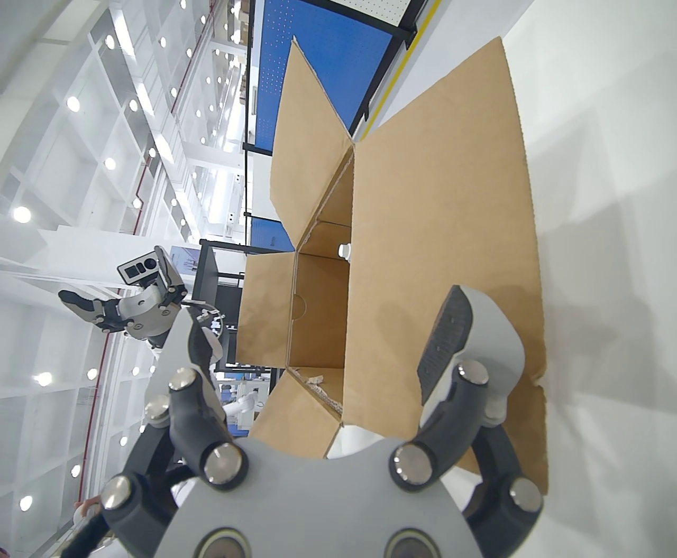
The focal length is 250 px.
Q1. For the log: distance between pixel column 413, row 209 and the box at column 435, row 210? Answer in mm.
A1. I'd say 22 mm.

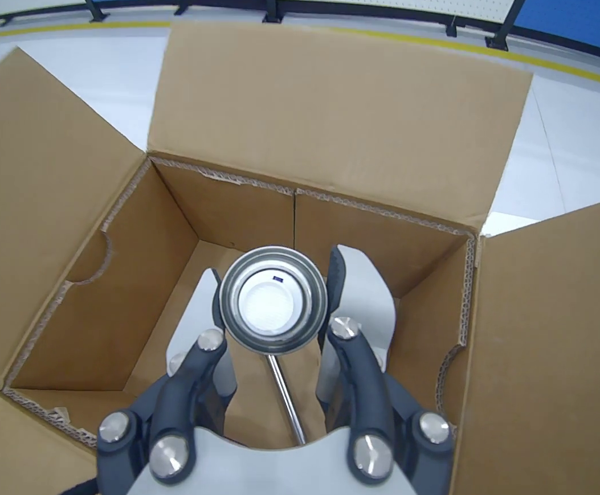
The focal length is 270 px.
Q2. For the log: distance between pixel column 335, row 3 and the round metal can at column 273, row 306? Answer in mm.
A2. I'd say 2355 mm.

